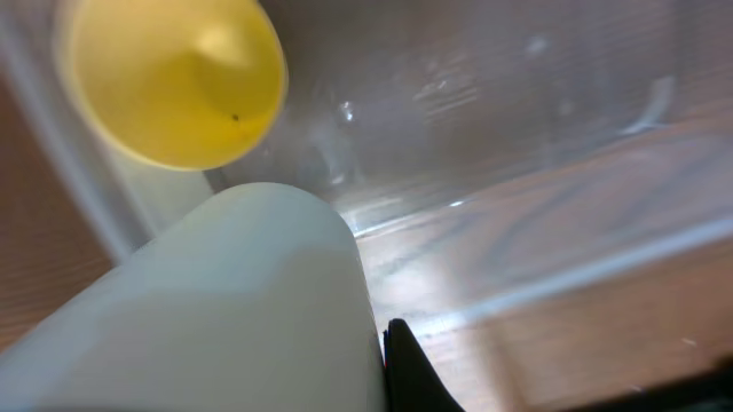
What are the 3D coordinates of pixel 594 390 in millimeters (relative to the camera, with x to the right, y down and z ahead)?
(184, 150, 300)

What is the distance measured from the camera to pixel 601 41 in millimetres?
213

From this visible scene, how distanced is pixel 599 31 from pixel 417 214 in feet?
0.489

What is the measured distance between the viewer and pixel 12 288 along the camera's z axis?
0.788ft

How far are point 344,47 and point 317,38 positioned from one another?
0.015 m

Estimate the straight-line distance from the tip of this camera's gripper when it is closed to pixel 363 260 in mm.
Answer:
154

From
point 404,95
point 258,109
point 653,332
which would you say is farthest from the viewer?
point 653,332

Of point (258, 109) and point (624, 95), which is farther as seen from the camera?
point (624, 95)

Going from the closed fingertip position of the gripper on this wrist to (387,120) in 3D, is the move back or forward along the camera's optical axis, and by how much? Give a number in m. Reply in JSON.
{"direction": "forward", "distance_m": 0.125}

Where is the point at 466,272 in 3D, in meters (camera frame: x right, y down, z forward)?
(0.067, 0.046, 0.257)

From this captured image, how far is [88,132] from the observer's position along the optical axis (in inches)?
8.36

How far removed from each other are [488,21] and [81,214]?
0.268 metres

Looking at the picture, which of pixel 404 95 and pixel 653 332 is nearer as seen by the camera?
pixel 404 95

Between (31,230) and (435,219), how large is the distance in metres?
0.254

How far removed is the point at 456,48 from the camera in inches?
8.24

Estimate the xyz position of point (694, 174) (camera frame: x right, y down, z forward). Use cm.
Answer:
(21.6, -2.1, 24.5)

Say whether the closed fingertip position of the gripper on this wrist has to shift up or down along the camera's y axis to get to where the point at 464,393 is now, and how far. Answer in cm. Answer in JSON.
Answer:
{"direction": "down", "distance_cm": 11.3}

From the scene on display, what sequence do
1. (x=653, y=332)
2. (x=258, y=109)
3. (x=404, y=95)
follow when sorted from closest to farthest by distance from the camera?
(x=258, y=109), (x=404, y=95), (x=653, y=332)

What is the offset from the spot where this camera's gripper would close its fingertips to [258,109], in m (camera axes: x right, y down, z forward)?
(-0.056, -0.084, 0.096)

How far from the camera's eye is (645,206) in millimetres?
249

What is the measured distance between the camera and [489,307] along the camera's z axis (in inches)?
10.51

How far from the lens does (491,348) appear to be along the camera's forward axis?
27.9cm

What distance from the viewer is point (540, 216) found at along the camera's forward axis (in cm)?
24.6

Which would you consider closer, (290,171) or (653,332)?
(290,171)

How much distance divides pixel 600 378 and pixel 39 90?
430 mm

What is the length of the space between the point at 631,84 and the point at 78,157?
332 mm

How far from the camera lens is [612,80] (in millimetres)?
220
